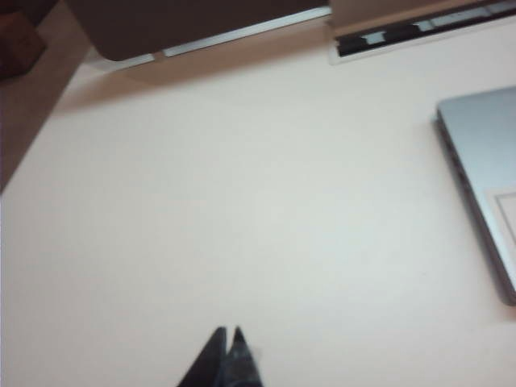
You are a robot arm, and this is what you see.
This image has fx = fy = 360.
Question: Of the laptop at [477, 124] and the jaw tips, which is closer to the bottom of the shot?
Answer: the jaw tips

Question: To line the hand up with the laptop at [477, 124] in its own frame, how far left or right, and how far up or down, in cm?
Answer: 21.5 right; 3.5 down

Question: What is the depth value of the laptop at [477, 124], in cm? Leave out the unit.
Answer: 36.1

